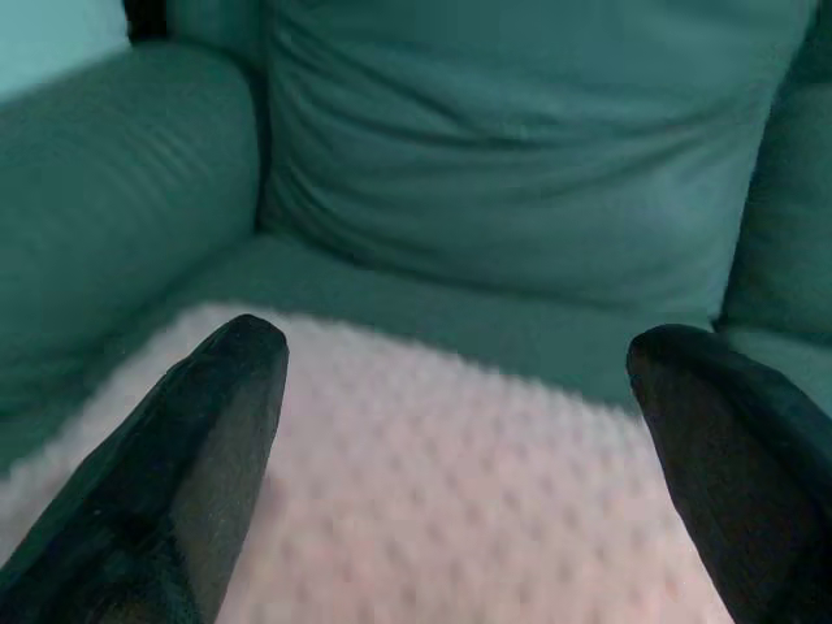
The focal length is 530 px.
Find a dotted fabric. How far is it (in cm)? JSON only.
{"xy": [440, 490], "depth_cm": 23.9}
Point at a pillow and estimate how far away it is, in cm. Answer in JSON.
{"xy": [547, 148], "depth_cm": 46.6}
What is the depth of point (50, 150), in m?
0.417
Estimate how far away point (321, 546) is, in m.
0.220
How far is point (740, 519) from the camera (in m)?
0.071
